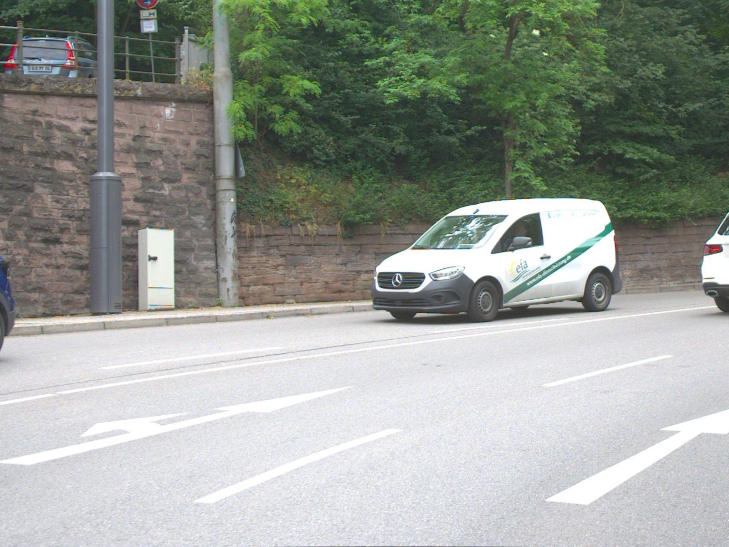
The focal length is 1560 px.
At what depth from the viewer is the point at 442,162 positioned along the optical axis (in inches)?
1320

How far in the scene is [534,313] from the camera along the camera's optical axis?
24629 mm

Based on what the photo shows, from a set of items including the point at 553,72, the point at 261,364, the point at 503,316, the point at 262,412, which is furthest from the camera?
the point at 553,72

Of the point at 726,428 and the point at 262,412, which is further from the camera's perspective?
the point at 262,412

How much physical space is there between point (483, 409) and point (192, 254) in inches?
618

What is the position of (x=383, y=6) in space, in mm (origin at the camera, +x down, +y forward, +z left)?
(-5537, 32611, -391)

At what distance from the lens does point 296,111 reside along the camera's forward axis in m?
29.3

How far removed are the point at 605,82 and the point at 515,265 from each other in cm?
1258

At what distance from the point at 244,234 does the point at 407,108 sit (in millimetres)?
5927

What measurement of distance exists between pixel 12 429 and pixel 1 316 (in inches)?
197

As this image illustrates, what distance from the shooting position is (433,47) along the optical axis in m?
33.2

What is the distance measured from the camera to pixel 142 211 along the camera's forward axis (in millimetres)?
27275

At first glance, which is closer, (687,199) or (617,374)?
(617,374)

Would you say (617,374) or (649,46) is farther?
(649,46)

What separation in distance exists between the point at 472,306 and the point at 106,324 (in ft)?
17.0

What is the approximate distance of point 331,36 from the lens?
3345 cm

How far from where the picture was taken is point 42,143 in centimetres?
2602

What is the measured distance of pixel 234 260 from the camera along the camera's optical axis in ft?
93.4

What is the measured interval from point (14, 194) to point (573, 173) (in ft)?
47.9

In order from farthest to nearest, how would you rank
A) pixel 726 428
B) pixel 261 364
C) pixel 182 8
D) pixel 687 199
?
pixel 182 8, pixel 687 199, pixel 261 364, pixel 726 428

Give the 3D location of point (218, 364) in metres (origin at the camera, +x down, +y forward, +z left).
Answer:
(0.96, 16.65, 1.55)

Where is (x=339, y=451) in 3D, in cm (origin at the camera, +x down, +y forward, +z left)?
(121, 1067, 17)

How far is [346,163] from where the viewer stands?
32.1 m
